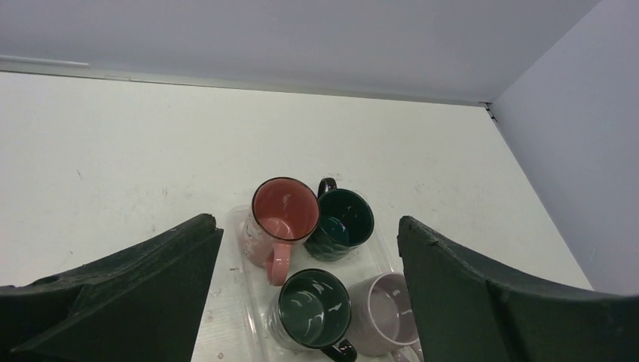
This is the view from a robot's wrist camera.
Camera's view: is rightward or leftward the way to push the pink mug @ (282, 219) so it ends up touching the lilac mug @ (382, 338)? rightward
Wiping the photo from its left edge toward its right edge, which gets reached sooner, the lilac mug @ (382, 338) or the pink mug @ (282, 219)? the pink mug
